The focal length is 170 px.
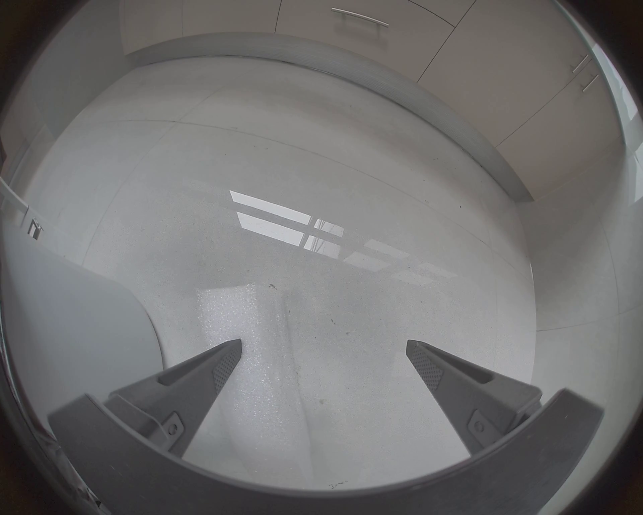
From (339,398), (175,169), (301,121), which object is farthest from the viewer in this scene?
(301,121)

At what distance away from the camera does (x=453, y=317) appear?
24.5cm

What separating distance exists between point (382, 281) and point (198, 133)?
0.364 m

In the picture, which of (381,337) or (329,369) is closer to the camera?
(329,369)

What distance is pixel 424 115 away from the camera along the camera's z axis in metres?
0.449

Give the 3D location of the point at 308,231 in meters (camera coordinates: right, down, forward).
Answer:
(-0.016, -0.032, 0.213)

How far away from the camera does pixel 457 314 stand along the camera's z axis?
0.249 metres

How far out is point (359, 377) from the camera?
17.1 centimetres

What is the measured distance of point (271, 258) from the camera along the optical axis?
0.624 ft

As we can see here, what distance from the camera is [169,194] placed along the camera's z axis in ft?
0.569

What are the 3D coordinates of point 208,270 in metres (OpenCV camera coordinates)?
(-0.122, 0.013, 0.166)

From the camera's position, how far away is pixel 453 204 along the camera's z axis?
328 millimetres

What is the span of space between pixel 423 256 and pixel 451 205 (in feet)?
0.600

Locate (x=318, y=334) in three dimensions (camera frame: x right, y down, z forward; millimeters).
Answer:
(-3, 80, 173)

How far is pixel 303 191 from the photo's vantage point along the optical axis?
22.6 cm

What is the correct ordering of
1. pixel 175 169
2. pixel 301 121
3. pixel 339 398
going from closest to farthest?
pixel 339 398 < pixel 175 169 < pixel 301 121

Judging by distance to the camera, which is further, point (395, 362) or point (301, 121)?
point (301, 121)

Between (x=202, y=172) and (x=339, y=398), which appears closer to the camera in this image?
(x=339, y=398)

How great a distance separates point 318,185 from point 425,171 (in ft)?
0.885

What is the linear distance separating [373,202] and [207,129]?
300mm

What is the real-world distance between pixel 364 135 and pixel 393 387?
0.420 meters

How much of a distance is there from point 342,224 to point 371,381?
19.8cm

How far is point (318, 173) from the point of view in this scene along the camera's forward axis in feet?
0.792
